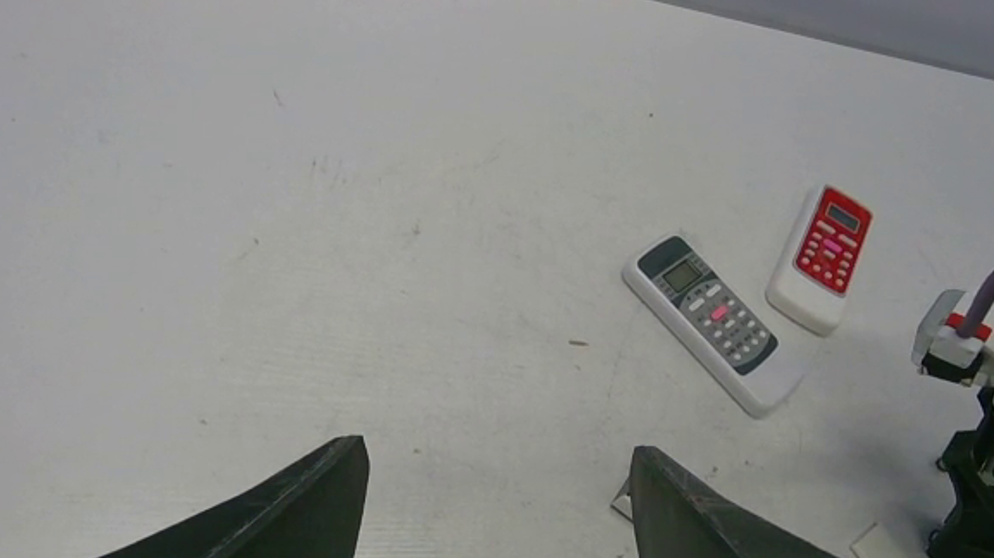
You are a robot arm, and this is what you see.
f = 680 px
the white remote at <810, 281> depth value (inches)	18.6
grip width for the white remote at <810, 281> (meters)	0.051
